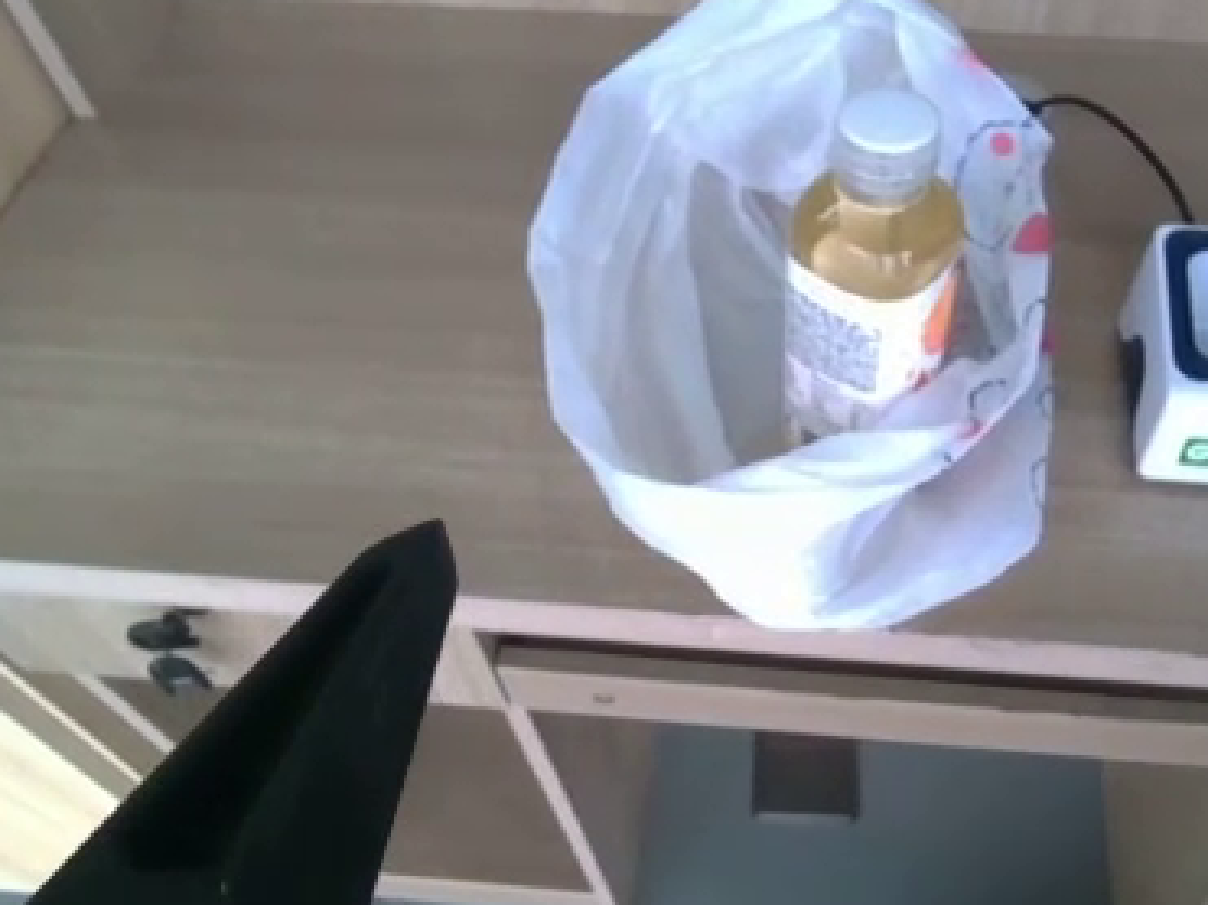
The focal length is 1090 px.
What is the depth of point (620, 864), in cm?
101.7
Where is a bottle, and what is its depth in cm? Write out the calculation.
Pixel: (880, 216)
Edges: (789, 262), (954, 275)
Size in the image = sqrt((954 - 789)^2 + (275 - 262)^2) = 166 px
Real size: about 6.4 cm
Distance from the camera = focal length * real size / size in the image = 1090 * 6.4 / 166 = 42.0 cm
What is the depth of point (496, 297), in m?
0.584
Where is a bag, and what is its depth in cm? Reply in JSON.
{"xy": [838, 532], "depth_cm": 43.6}
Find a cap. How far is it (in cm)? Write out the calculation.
Pixel: (887, 125)
Edges: (885, 89), (885, 200)
Size in the image = 200 - 89 = 111 px
Real size: about 4.0 cm
Distance from the camera = focal length * real size / size in the image = 1090 * 4.0 / 111 = 39.3 cm
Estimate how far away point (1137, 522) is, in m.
0.503
